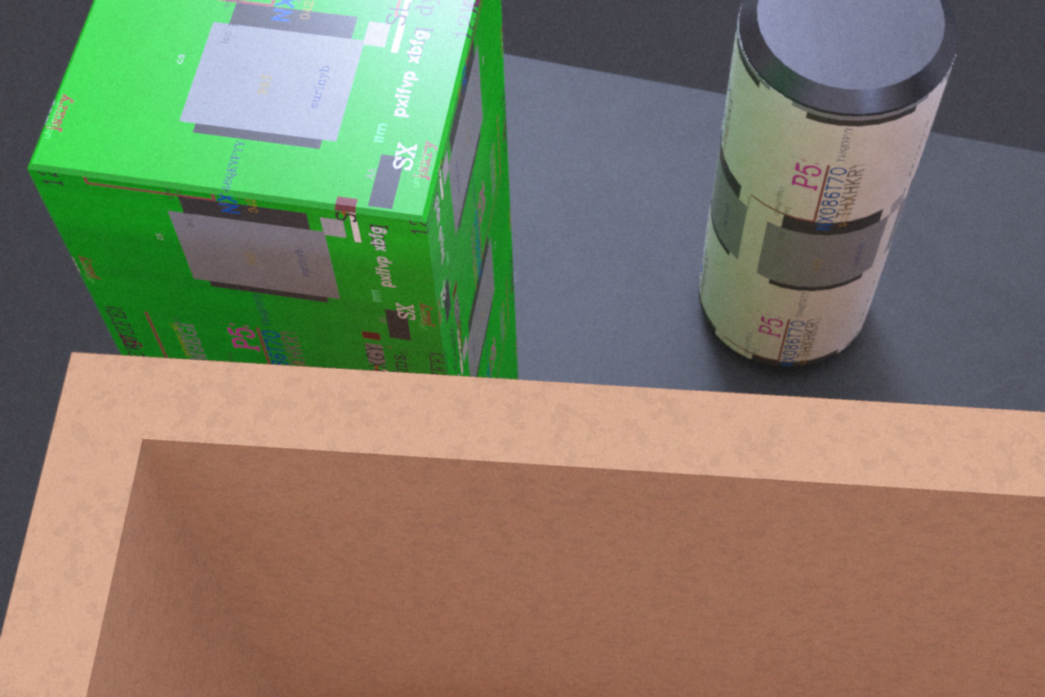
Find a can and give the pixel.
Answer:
(816,167)

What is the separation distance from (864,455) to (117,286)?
15.1 cm

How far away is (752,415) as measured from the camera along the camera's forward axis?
0.23 metres

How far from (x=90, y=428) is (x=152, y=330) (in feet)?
0.28

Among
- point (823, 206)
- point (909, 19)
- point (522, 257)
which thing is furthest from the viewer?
point (522, 257)

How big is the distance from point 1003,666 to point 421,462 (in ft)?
0.41

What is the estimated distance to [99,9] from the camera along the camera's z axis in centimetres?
28.8

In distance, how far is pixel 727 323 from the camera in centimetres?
47.4

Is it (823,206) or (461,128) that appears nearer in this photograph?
(461,128)

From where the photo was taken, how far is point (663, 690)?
0.32 meters

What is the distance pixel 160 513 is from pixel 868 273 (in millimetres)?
256

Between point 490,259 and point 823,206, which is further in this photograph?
point 823,206

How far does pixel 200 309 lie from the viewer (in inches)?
12.05

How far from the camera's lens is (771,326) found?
46.0cm

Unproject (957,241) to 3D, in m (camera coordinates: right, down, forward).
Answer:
(0.140, -0.035, 0.505)

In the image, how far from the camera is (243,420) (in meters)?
0.23

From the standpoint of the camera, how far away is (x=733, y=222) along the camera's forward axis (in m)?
0.43

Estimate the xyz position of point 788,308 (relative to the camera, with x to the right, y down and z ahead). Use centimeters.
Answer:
(7.6, -1.2, 44.9)
